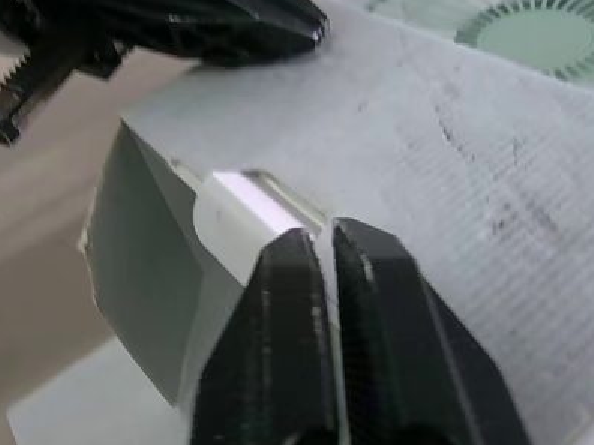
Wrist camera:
Looking through the camera, pixel (x=201, y=41) is about 17.3 cm away.
The range from the camera to pixel (x=518, y=334) is 9.9 cm.
Looking through the camera, pixel (x=395, y=258) is about 8.8 cm away.
